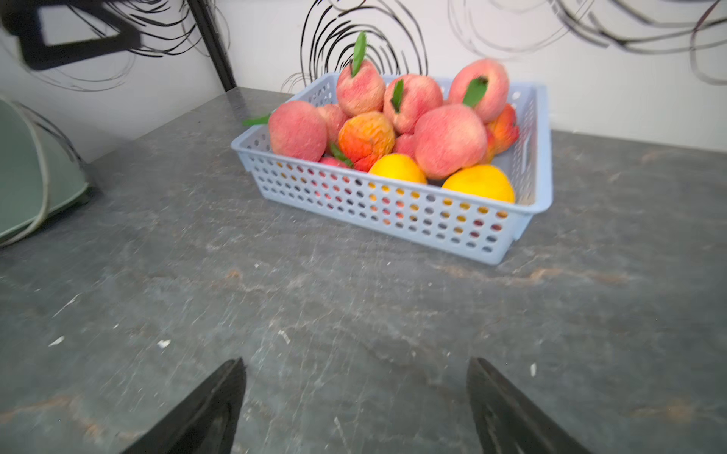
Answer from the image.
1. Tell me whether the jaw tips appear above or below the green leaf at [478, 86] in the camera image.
below
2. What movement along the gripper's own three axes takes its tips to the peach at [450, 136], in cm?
8.9 centimetres right, 5.0 centimetres up, 19.3 centimetres forward
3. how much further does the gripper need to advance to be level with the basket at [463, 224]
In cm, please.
15.1 centimetres
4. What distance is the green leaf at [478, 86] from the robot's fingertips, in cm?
30.3 centimetres
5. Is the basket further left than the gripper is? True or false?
false
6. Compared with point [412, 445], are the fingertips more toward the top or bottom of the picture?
top
